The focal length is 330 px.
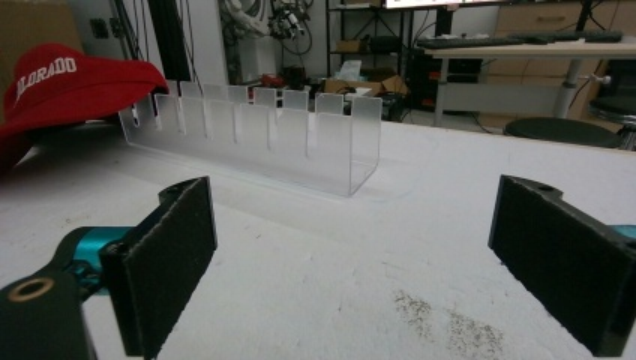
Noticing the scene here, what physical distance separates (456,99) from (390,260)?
178.8cm

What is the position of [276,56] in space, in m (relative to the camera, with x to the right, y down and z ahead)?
(-0.427, -1.283, 3.389)

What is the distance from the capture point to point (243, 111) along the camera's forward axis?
0.917ft

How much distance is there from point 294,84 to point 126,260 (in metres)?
3.33

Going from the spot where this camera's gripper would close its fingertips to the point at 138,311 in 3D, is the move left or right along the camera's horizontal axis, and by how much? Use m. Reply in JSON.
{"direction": "left", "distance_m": 0.043}

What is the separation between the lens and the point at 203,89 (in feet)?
1.18

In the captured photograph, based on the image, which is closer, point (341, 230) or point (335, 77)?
point (341, 230)

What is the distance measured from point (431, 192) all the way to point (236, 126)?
177mm

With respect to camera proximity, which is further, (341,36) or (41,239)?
(341,36)

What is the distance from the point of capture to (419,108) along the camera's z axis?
2.88m

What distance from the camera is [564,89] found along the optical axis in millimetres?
1567

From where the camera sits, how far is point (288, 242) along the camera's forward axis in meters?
0.21

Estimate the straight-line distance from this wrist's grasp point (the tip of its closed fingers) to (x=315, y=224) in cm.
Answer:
12.2

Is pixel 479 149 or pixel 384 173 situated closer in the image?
pixel 384 173

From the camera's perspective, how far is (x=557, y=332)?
0.486ft

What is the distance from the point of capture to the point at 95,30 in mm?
2081

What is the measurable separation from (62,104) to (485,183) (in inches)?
15.26

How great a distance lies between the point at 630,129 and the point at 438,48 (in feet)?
2.51

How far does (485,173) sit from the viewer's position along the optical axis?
0.29 metres

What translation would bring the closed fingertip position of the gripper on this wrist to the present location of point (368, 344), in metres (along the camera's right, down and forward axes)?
(0.014, 0.068, 0.034)

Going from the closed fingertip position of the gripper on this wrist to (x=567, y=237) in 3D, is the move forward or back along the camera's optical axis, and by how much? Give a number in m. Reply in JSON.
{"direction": "back", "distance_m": 0.039}

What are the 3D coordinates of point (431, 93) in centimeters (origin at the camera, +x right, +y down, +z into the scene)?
(96.6, -73.0, 277.0)

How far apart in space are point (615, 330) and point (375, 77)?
2885 millimetres

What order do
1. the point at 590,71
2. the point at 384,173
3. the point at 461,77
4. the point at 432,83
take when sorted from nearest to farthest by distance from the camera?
the point at 384,173, the point at 590,71, the point at 461,77, the point at 432,83

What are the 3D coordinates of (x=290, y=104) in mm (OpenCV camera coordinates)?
(-28, -76, 328)

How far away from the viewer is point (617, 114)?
1.20 metres

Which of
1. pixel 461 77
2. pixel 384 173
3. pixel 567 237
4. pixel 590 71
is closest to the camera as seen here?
pixel 567 237
